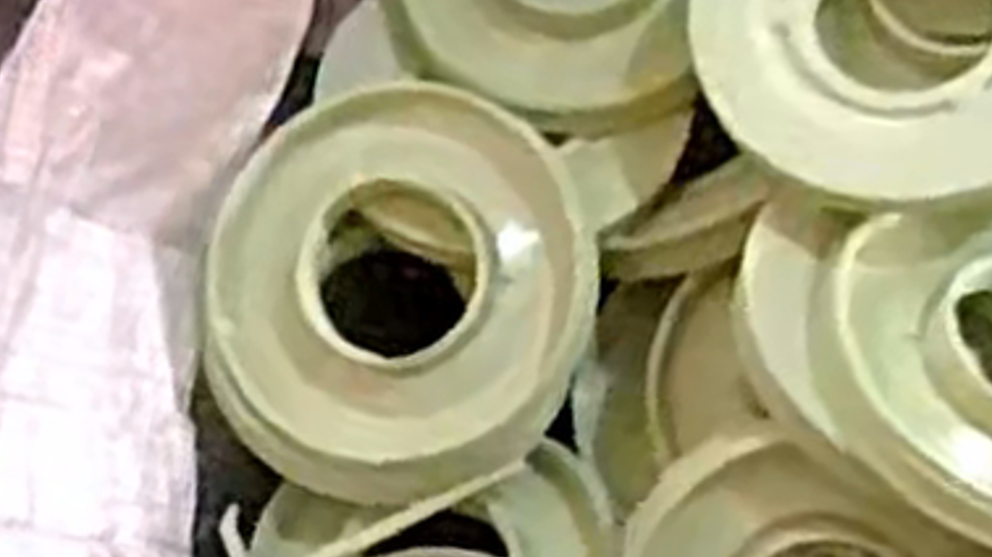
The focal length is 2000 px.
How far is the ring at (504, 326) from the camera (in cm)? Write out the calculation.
Opposite edges: (399, 80), (397, 508)
True size ≈ 14.8 cm
Apparent size = √((399 - 397)² + (508 - 80)²) = 428 px
Distance = focal length × true size / apparent size = 2000 × 14.8 / 428 = 69.2 cm
